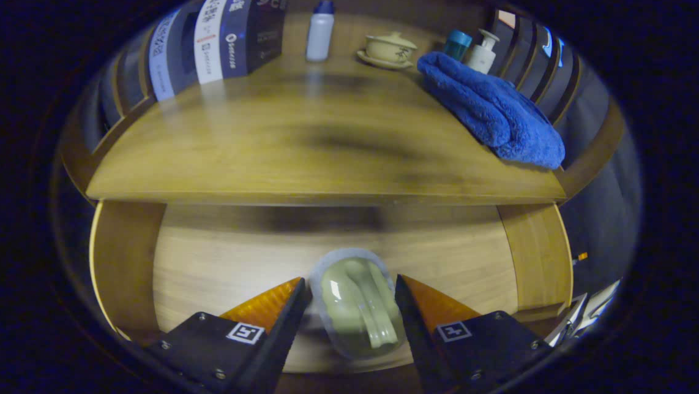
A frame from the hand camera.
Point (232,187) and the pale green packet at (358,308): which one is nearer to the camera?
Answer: Point (232,187).
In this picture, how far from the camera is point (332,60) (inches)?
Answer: 8.9 inches.
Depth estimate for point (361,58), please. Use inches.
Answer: 9.3 inches.
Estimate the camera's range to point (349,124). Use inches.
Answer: 5.0 inches.
